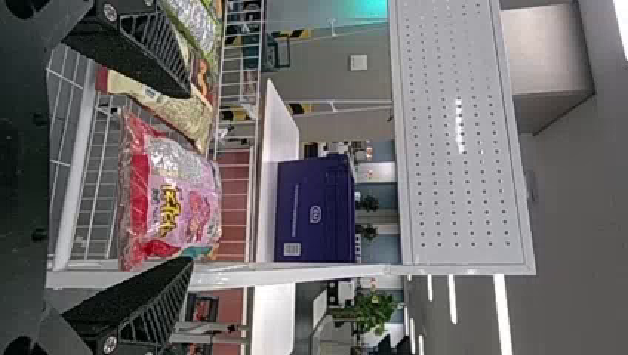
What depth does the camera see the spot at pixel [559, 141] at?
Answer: approximately 8.1 ft
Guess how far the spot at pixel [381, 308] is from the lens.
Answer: approximately 23.8 ft
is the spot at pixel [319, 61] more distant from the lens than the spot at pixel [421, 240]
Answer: yes
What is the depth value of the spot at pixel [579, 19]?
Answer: approximately 7.1 ft
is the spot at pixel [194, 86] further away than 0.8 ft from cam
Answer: yes
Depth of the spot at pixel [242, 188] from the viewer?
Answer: approximately 4.7 ft
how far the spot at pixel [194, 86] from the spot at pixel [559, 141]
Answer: approximately 9.3 ft
